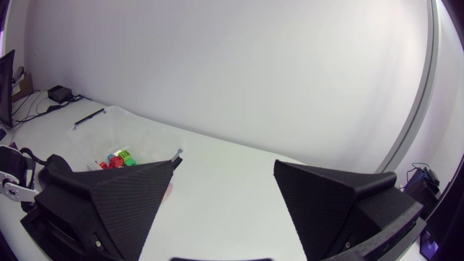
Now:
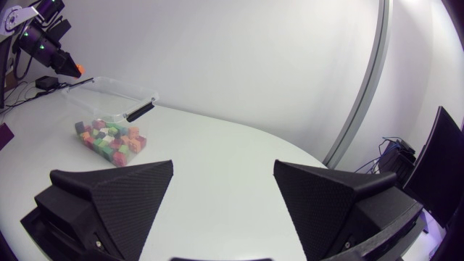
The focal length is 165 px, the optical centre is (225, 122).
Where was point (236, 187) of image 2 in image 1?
[271, 241]
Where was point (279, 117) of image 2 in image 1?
[316, 146]
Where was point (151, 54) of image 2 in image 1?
[173, 71]
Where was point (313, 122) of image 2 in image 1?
[350, 150]
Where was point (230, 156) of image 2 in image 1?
[265, 202]
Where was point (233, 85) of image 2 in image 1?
[271, 111]
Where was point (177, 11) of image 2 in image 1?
[205, 20]
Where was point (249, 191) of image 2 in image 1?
[283, 245]
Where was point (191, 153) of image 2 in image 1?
[222, 199]
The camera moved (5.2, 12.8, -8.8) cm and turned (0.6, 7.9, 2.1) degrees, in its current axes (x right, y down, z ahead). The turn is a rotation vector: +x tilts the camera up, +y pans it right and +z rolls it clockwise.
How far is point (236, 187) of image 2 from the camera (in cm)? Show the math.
Match in image 1: (271, 241)
Lens distortion: too large to triangulate
Estimated depth ~ 43.3 cm
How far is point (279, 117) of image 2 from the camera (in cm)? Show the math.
Match in image 1: (316, 146)
Lens distortion: too large to triangulate
Estimated depth ~ 79.5 cm
